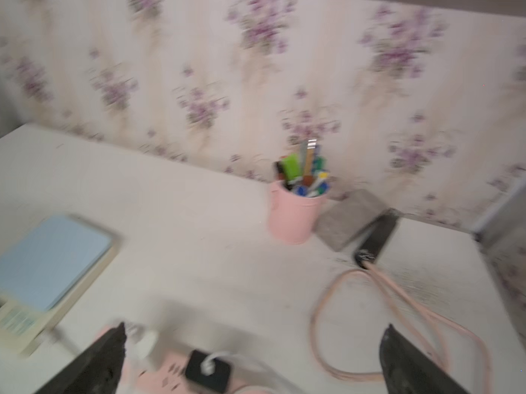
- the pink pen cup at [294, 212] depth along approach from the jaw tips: 31 centimetres
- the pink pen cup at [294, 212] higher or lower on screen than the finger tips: higher
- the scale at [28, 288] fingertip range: 40 centimetres
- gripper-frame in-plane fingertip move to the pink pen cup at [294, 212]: 7 centimetres to the right / 12 centimetres down
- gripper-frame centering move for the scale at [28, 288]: 30 centimetres to the left / 17 centimetres down
